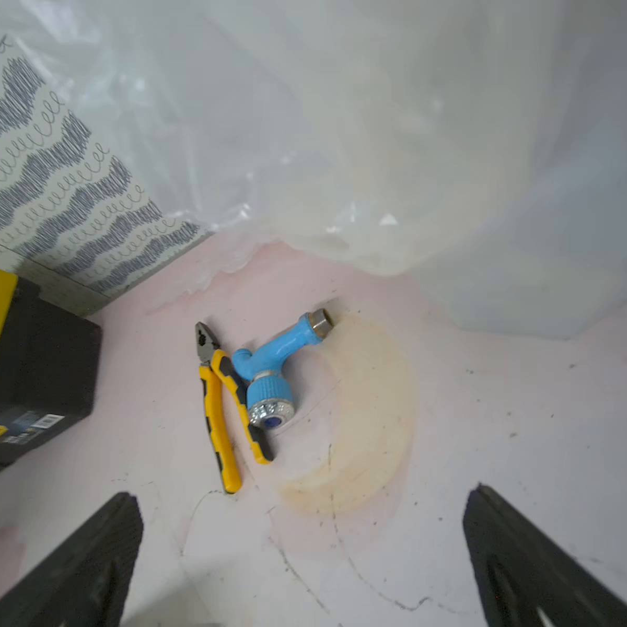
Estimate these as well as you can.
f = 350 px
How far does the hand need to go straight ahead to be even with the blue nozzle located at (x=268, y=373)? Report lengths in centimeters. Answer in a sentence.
Measured along the approach axis, the fingertips are short of the blue nozzle located at (x=268, y=373) by 18.2cm.
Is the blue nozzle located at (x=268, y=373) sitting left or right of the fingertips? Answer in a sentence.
Relative to the end effector, the blue nozzle located at (x=268, y=373) falls on the left.
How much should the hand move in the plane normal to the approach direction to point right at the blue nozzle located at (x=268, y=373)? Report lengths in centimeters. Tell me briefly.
Go 2.7cm to the left and 9.2cm down.
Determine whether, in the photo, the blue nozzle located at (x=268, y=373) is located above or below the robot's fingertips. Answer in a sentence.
The blue nozzle located at (x=268, y=373) appears above the robot's fingertips in the photo.
